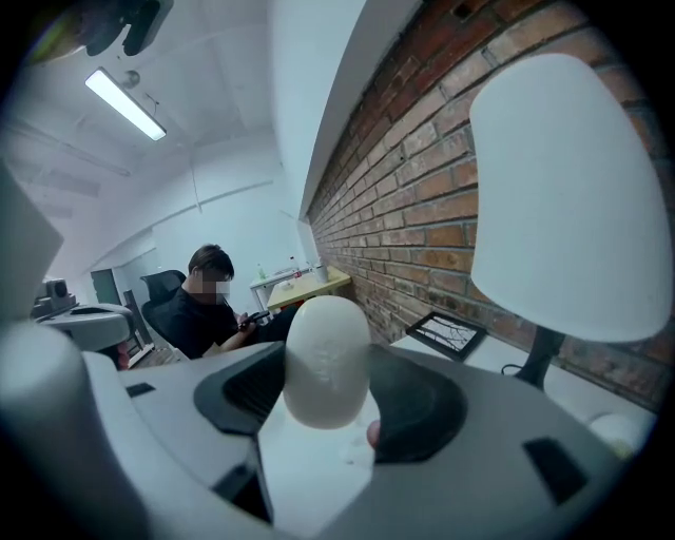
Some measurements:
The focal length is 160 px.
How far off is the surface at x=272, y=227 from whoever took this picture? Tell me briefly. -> 215.5 cm, roughly.
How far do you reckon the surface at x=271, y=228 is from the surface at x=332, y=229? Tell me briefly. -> Roughly 128.9 cm in a straight line.
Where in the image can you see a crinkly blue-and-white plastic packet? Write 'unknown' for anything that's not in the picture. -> unknown
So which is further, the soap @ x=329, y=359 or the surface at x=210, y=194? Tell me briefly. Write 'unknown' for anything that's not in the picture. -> That's the surface at x=210, y=194.
